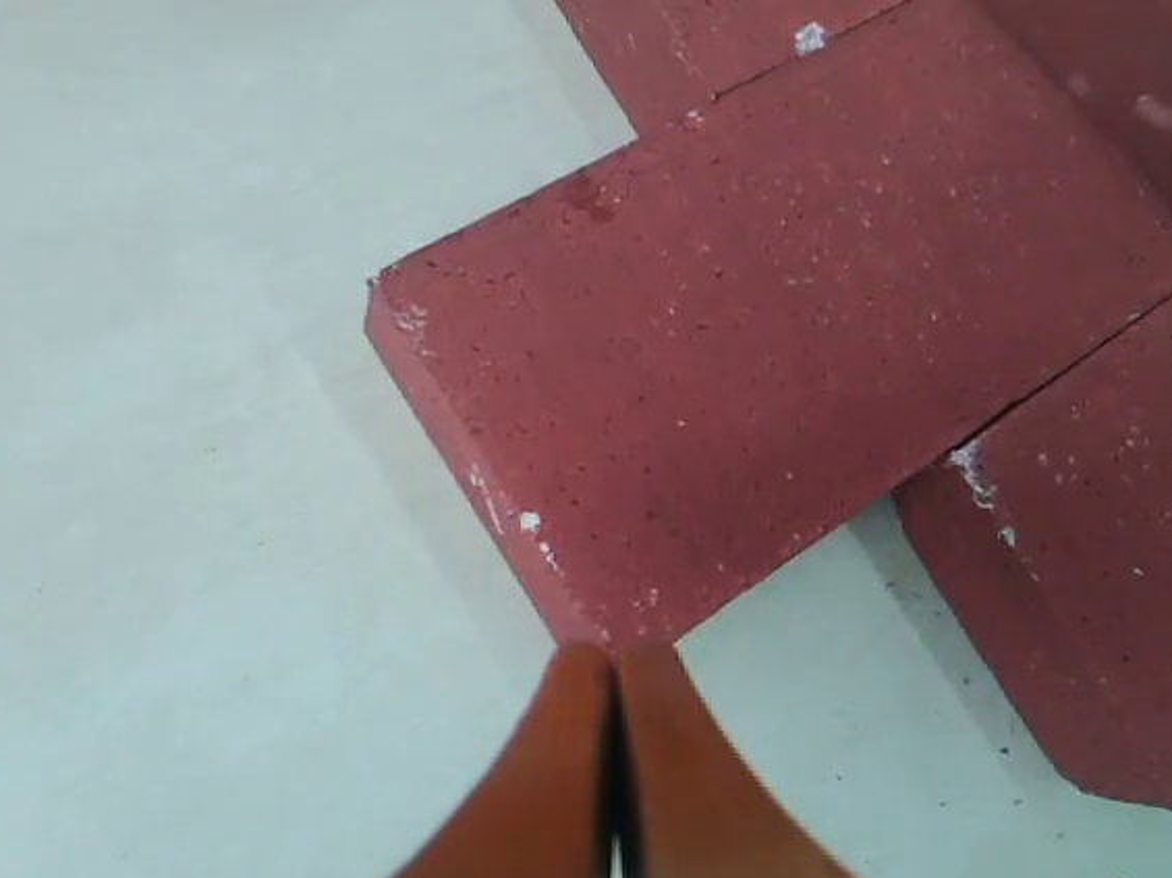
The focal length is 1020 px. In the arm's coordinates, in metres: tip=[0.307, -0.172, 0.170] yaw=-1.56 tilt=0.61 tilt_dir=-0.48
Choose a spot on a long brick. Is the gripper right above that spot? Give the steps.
Long brick: pixel (662, 52)
Spot straight below the gripper: (409, 668)
Offset right in the picture ~ 0.063 m
Offset up in the picture ~ 0.178 m
Picture right, in the arm's axes = (cos(yaw), sin(yaw)) = (cos(-1.56), sin(-1.56)) = (0.011, -1.000)
Picture up, in the arm's axes = (-sin(yaw), cos(yaw)) = (1.000, 0.011)
Move = offset right * picture right + offset up * picture up = 0.063 * (0.011, -1.000) + 0.178 * (1.000, 0.011) = (0.179, -0.061) m
Target = tip + move = (0.307, -0.172) + (0.179, -0.061) = (0.486, -0.233) m
Length of the move = sqrt(0.179**2 + (-0.061)**2) = 0.189 m
Lined up (within 0.02 m)? 0.189 >= 0.02, so no
